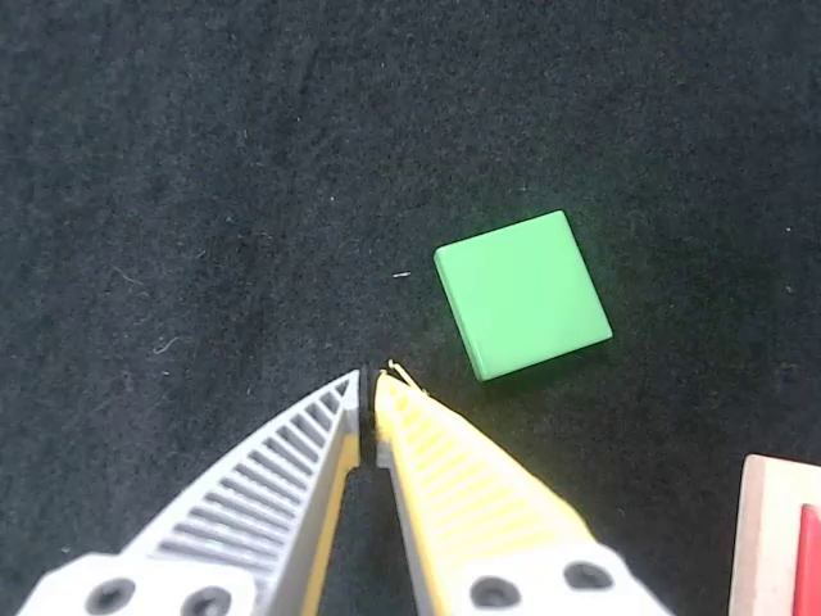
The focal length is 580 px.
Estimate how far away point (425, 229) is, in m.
0.155
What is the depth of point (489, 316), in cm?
14.4
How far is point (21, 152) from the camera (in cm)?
15.3
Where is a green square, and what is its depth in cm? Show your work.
Location: (522, 294)
Edge pixels: (454, 317), (588, 271)
Size in the image = √((588 - 454)² + (317 - 271)²) = 142 px
Real size ≈ 3.5 cm
Depth = focal length × real size / size in the image = 580 × 3.5 / 142 = 14.3 cm
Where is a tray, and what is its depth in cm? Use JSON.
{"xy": [770, 539], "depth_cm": 14.1}
